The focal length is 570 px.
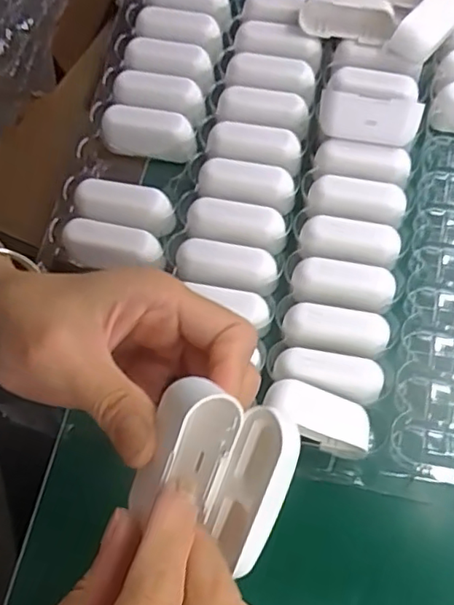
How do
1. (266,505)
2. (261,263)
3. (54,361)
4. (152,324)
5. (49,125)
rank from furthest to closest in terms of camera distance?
(49,125)
(261,263)
(152,324)
(54,361)
(266,505)

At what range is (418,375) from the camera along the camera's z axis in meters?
0.34

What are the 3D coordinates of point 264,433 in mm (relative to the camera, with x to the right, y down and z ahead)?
(13, 45, 192)

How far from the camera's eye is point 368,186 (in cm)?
37.7

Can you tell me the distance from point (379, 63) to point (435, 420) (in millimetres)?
258

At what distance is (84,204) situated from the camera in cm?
38.2

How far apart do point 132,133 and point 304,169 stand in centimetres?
11.9

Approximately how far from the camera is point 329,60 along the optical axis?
0.43 m

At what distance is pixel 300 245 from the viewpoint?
36.4 cm

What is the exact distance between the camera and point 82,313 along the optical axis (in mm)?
227

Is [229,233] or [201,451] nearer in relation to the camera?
[201,451]

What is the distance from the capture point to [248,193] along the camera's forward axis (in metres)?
0.38

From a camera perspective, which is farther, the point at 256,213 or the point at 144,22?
the point at 144,22

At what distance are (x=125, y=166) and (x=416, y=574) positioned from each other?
33.1 centimetres

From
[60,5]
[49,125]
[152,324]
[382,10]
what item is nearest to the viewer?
[152,324]

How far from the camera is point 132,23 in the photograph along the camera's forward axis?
0.45 metres

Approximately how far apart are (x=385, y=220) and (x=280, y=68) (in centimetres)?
14.1

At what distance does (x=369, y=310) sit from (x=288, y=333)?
0.164ft

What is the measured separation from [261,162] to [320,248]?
0.07m

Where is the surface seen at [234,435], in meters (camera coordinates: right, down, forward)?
(0.003, 0.047, 0.195)

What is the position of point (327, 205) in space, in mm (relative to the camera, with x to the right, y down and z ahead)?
(65, -61, 375)

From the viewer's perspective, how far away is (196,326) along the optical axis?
23.0cm

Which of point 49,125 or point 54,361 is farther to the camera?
point 49,125
